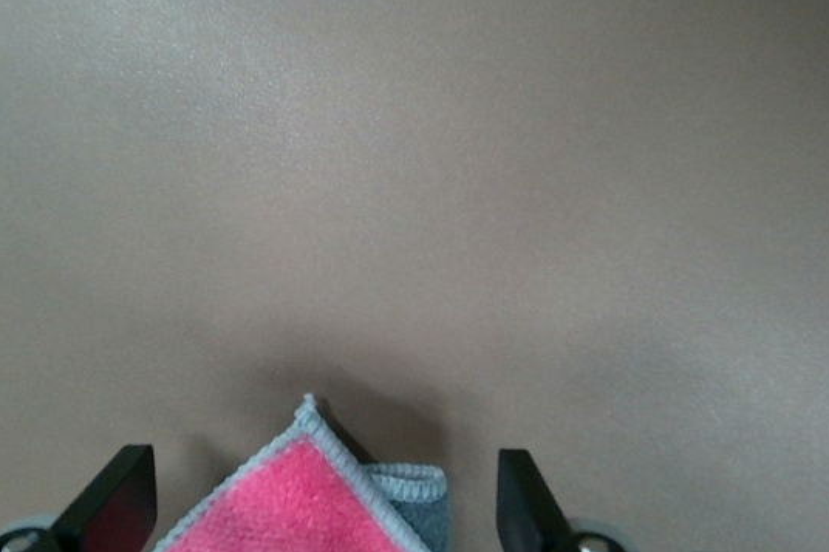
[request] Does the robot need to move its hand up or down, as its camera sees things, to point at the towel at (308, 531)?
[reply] Down
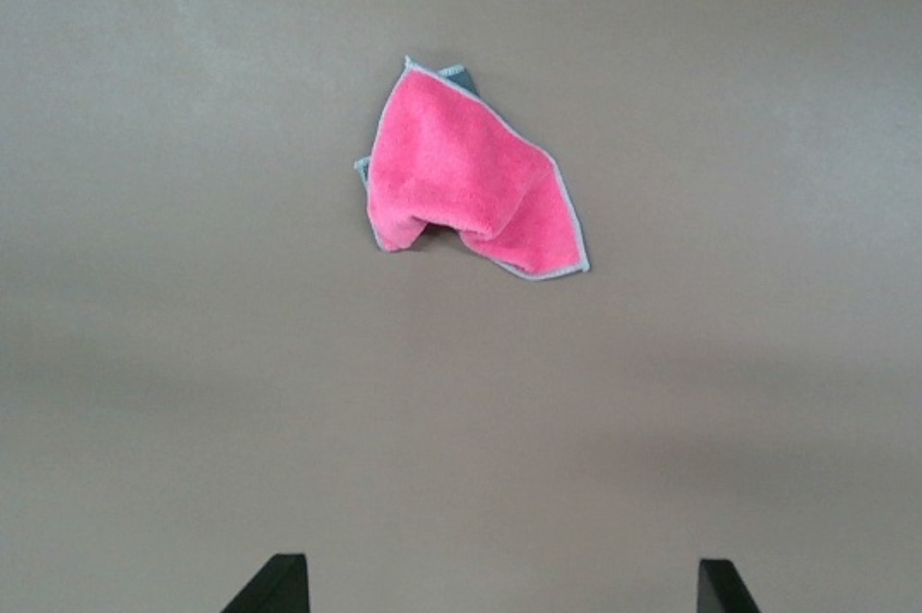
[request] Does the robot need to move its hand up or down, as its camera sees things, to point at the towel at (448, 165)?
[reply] Up
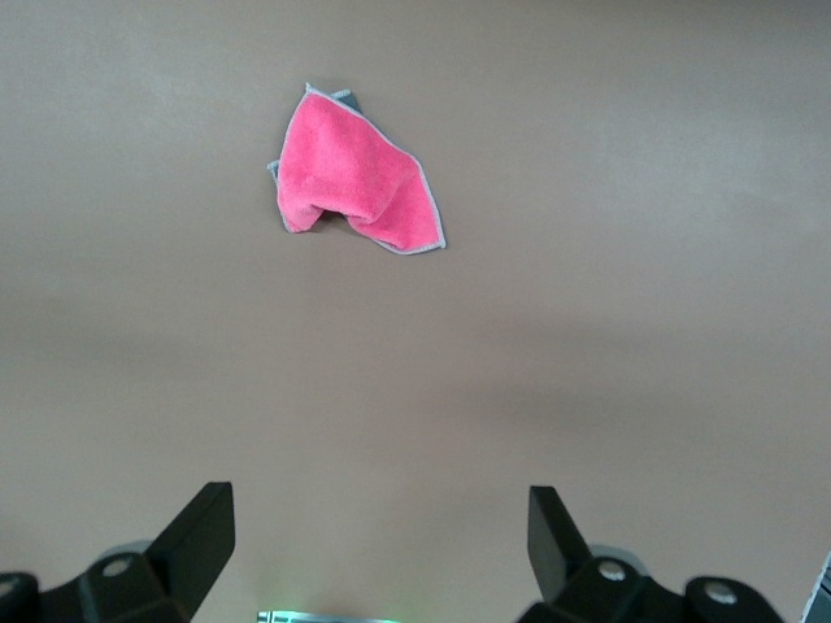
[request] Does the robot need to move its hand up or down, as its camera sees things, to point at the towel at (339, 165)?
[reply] Up
